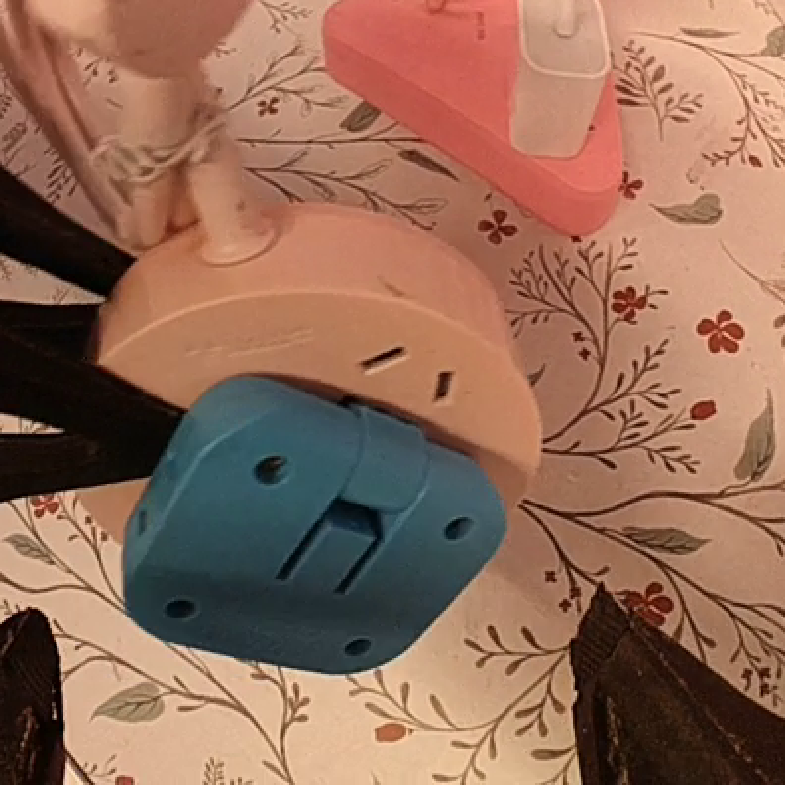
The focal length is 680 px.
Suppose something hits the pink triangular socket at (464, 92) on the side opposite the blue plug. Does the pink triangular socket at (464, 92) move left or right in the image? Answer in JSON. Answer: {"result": "left"}
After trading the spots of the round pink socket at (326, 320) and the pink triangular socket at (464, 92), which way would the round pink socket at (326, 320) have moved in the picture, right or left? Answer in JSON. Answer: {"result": "right"}
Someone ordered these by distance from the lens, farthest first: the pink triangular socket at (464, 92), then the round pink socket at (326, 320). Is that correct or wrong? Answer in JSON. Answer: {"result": "correct"}
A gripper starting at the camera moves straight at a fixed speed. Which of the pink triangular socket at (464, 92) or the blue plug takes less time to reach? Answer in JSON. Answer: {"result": "the blue plug"}
